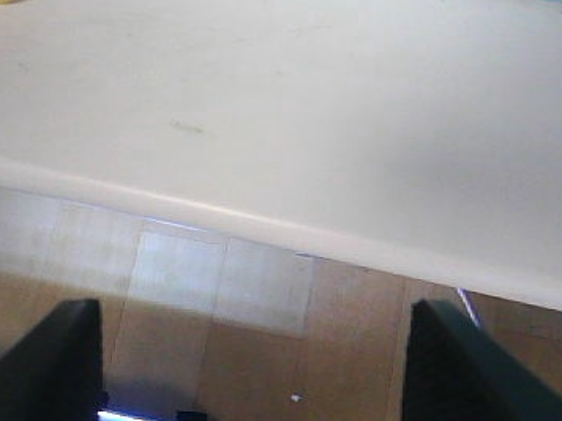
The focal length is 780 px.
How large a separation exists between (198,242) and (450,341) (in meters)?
0.95

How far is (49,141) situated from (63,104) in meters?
0.02

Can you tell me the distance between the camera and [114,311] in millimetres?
1034

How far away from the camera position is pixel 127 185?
1.037ft

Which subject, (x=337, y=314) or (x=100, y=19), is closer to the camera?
(x=100, y=19)

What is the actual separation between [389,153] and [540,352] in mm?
775

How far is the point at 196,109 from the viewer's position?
32.0 centimetres

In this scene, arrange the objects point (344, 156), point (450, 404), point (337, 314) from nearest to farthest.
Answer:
point (450, 404) → point (344, 156) → point (337, 314)

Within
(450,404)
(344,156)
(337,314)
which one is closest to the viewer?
(450,404)

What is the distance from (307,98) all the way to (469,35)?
0.07 m

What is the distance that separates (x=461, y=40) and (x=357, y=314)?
0.72 m

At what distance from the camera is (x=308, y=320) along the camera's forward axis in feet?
3.33

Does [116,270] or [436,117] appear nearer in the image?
[436,117]

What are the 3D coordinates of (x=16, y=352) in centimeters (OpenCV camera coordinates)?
(-3.2, 1.7, 9.4)

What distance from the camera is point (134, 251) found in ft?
3.42

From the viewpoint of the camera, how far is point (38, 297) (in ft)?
3.43

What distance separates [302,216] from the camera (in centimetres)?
31.2

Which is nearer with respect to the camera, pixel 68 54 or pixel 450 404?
pixel 450 404

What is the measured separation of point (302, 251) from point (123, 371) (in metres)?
0.76

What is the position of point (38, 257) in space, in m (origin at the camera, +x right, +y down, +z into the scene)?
(-0.329, 0.064, 1.051)

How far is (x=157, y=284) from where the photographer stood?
103.5 centimetres

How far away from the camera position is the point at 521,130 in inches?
12.27

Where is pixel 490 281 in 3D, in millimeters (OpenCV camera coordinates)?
(80, 27, 305)
